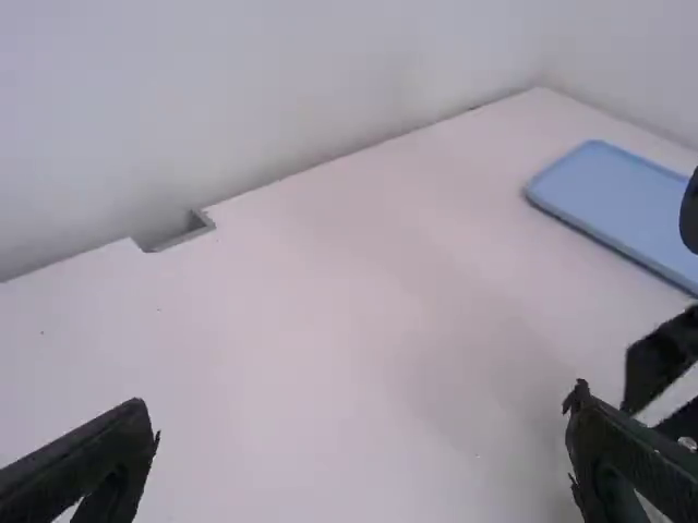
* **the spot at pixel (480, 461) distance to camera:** 268mm.
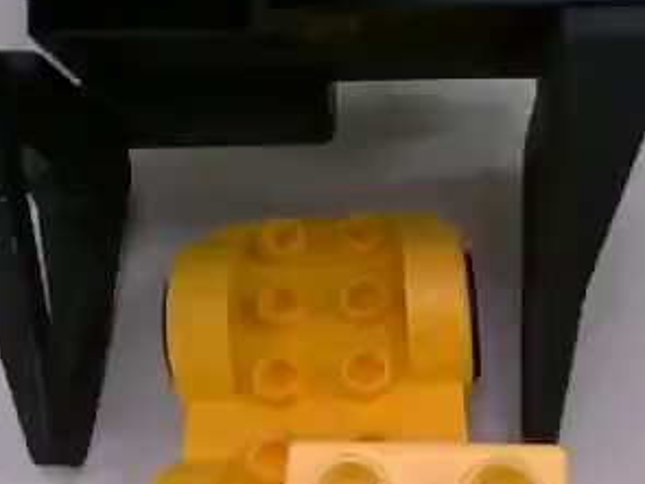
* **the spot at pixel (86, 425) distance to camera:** 176mm.
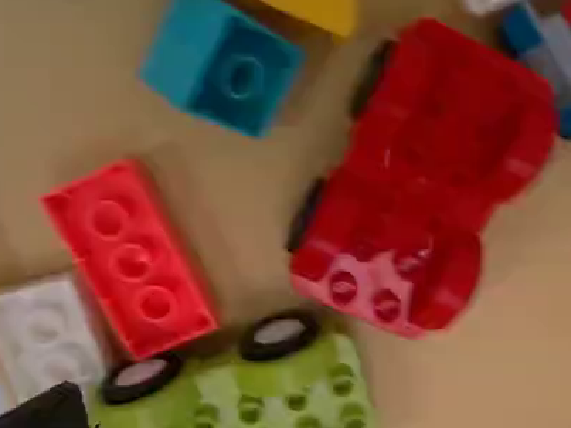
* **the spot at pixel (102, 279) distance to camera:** 193mm.
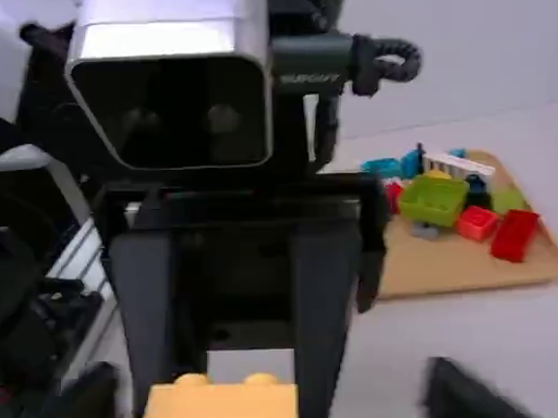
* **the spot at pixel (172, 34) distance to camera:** 88mm.
